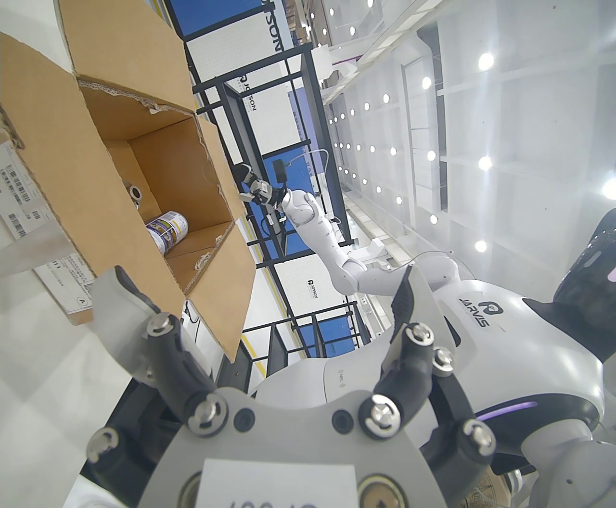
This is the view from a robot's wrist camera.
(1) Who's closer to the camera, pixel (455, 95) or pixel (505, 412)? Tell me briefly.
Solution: That's pixel (505, 412).
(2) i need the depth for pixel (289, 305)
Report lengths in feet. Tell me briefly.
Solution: Roughly 12 ft from the viewpoint.
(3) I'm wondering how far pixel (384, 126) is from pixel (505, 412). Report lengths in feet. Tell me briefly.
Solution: The distance is about 21 ft.
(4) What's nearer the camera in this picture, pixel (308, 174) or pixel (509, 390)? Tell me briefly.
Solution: Pixel (509, 390), I think.
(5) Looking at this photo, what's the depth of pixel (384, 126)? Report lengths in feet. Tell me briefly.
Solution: Looks like 18 ft.
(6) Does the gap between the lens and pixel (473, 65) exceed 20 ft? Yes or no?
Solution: No.
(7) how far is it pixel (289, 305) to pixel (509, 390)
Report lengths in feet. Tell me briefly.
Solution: About 12 ft, straight-line.
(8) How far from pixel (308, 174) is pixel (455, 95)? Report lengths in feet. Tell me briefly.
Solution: Best guess: 11 ft.
